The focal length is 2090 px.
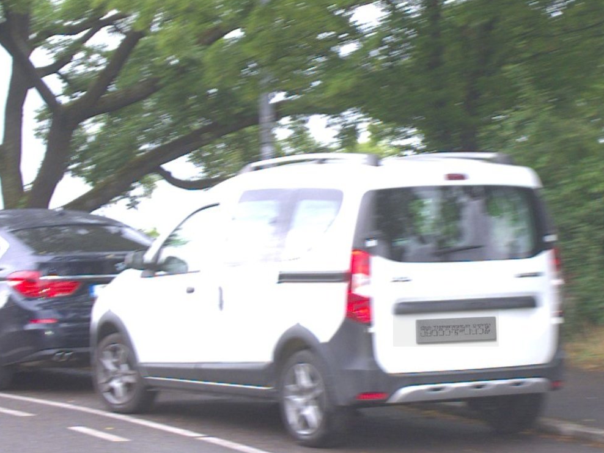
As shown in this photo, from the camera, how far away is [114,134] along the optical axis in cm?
3620

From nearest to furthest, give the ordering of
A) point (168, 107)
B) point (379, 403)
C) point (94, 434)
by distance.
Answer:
point (379, 403)
point (94, 434)
point (168, 107)

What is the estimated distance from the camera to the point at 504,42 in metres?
20.6

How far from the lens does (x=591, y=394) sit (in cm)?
1576

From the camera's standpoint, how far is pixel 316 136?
2970 centimetres

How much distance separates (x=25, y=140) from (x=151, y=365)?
686 inches

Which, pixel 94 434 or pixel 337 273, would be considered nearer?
pixel 337 273

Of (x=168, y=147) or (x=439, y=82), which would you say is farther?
(x=168, y=147)

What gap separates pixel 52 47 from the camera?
3285 centimetres

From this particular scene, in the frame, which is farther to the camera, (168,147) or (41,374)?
(168,147)

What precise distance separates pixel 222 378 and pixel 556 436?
7.49 ft

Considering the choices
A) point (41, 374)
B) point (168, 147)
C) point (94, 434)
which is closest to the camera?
point (94, 434)

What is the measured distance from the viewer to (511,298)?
13.0m

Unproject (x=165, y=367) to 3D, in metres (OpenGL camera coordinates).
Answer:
(-0.98, -1.00, -14.97)

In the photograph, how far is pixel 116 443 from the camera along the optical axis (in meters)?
14.1

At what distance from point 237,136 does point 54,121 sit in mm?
5194

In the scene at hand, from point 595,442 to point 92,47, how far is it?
65.7 feet

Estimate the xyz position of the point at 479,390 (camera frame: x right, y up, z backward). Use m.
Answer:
(1.09, -1.00, -12.84)

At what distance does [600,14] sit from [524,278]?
8.46 metres

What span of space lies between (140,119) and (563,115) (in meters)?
15.2

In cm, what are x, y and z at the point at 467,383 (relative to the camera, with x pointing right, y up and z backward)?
(101, -95, -1276)

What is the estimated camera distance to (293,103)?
87.3 feet

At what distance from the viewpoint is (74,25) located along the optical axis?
3239cm
